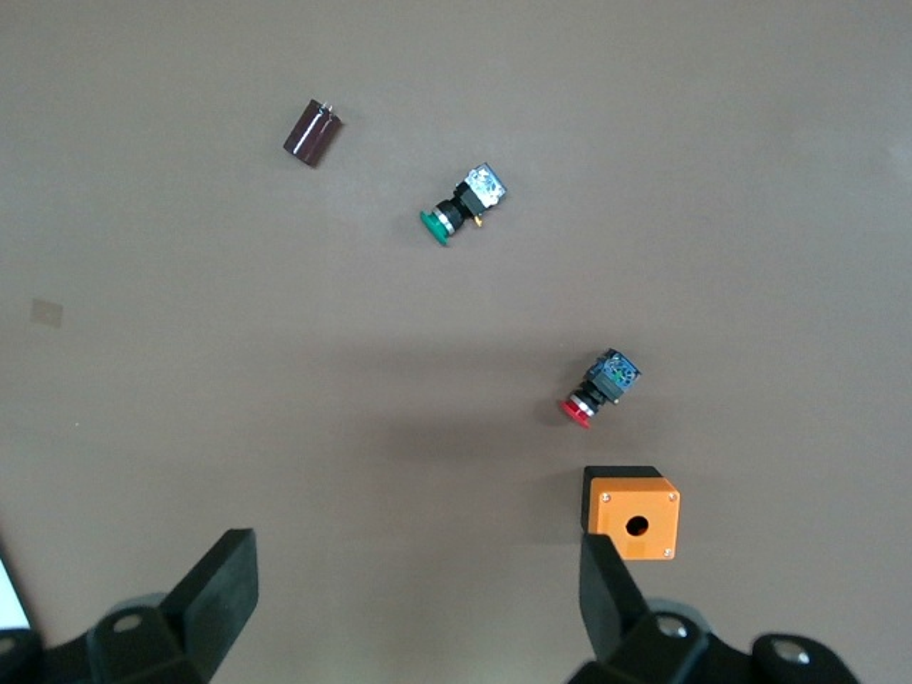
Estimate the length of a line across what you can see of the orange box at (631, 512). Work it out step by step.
Physical size: about 9.1 cm
Edge pixels: (631, 466), (631, 559)
Size in the image = 559 - 466 = 93 px
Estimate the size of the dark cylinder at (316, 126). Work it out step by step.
Physical size: about 5.2 cm
Edge pixels: (298, 157), (329, 107)
Size in the image = sqrt((329 - 298)^2 + (157 - 107)^2) = 59 px
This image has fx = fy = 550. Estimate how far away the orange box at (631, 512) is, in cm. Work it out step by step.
Depth = focal length * physical size / size in the image = 550 * 9.1 / 93 = 53.8 cm
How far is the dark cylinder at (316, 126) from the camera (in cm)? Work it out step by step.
Depth = focal length * physical size / size in the image = 550 * 5.2 / 59 = 48.5 cm
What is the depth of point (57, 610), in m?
0.600
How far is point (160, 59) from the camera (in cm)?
50.2
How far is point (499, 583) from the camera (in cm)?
60.3
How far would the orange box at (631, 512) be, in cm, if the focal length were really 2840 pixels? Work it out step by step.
Depth = focal length * physical size / size in the image = 2840 * 9.1 / 93 = 277.9 cm
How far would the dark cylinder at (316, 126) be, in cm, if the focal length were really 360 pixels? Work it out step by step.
Depth = focal length * physical size / size in the image = 360 * 5.2 / 59 = 31.7 cm
